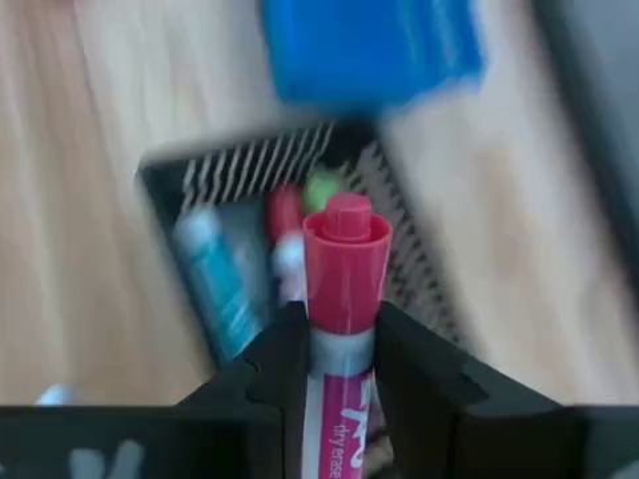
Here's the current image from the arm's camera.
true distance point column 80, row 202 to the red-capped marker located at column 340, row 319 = 16.6 cm
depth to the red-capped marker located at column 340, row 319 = 9.2 cm
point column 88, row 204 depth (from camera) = 20.2 cm
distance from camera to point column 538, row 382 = 28.5 cm
